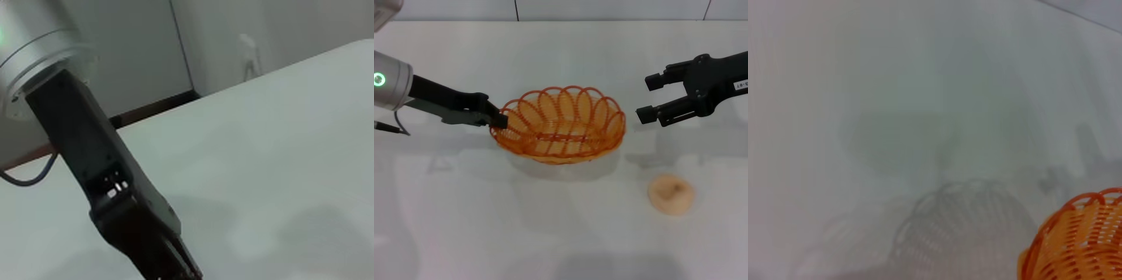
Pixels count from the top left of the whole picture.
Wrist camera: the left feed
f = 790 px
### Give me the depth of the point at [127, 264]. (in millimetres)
About 614 mm from the camera.

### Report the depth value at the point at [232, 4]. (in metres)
About 1.741 m.

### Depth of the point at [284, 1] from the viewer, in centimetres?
Roughly 149.6 cm.

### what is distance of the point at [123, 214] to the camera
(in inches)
Somewhere near 14.8 in.

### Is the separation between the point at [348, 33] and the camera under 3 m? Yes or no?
yes

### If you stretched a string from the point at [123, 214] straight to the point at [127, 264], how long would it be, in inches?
It comes to 9.7 in.

